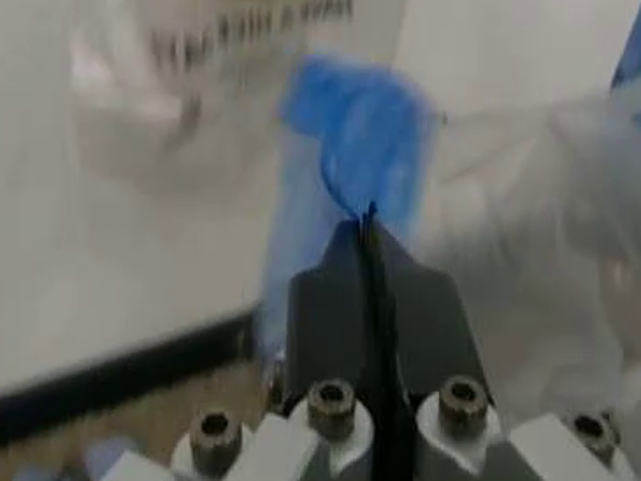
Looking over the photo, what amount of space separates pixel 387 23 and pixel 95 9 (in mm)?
257

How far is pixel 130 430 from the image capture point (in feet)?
1.79

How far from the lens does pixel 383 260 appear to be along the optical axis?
0.12 meters

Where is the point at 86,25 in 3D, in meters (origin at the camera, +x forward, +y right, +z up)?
(0.381, -0.156, 0.108)

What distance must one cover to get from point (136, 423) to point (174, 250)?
5.55 inches

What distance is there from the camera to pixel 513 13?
0.60 meters

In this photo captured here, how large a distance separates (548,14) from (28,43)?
1.697 feet

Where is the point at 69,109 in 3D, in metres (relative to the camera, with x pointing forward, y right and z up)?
(0.411, -0.182, 0.071)

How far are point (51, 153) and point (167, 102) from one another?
3.96 inches

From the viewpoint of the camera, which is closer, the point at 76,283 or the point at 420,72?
the point at 76,283

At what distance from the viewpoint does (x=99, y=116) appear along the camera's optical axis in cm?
39.5

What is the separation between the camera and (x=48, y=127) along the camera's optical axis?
41.1cm

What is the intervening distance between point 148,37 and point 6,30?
91 mm

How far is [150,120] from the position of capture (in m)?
0.40

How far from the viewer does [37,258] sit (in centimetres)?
45.4

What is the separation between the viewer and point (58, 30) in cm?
38.4

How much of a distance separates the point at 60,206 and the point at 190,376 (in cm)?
20.5

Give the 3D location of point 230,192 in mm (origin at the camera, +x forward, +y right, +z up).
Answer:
(521, -81, 33)

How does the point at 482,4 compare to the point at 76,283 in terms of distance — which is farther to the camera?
the point at 482,4

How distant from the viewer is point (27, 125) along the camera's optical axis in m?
0.40
